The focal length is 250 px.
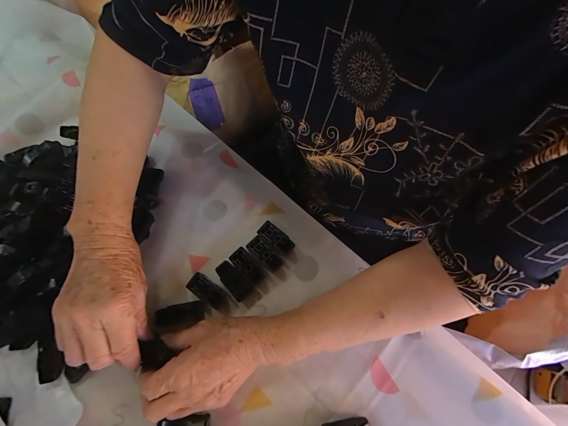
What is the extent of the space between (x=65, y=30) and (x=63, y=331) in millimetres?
525

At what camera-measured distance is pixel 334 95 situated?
0.257 metres

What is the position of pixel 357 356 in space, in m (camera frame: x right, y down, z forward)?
(0.084, 0.163, 0.282)

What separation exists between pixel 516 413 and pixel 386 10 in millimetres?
408

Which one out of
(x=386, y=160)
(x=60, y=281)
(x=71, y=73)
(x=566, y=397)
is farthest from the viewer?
(x=566, y=397)

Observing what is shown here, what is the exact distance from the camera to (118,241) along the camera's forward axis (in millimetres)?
256

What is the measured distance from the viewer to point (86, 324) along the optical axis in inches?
8.63

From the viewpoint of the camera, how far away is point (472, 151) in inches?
7.74

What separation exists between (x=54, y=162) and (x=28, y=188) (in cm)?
4.6

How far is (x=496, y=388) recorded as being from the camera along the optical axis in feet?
0.897

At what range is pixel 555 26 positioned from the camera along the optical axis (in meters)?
0.129

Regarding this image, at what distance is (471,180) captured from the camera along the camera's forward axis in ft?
0.725

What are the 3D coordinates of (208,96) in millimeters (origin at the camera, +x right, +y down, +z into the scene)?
(-131, -202, 430)

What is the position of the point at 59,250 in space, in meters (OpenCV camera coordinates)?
(-0.269, 0.045, 0.297)

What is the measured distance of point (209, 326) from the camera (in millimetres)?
262

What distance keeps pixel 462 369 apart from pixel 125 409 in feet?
1.236

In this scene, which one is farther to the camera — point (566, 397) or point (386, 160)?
point (566, 397)

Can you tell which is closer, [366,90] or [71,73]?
[366,90]

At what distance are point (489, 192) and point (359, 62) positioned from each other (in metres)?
0.157

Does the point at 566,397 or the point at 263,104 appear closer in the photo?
the point at 263,104

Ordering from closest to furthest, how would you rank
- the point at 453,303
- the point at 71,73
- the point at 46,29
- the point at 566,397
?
the point at 453,303, the point at 71,73, the point at 46,29, the point at 566,397

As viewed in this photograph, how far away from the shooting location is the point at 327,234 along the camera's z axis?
1.132 ft

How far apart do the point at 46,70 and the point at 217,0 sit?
35.9cm
